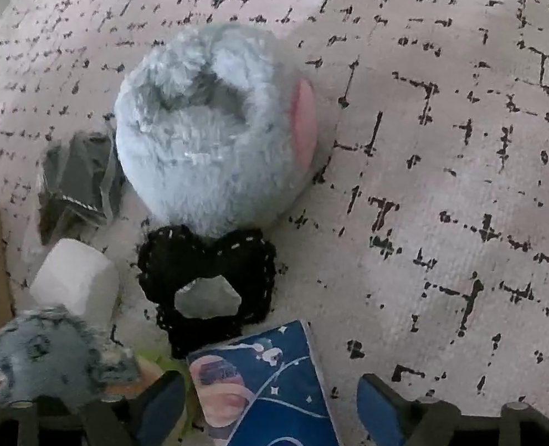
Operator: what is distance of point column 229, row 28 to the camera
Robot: 5.9 inches
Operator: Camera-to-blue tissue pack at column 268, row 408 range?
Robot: 4.9 inches
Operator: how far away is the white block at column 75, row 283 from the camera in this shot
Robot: 7.1 inches
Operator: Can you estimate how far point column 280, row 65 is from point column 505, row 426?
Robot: 5.2 inches
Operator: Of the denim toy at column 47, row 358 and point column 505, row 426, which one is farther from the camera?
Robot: The denim toy at column 47, row 358
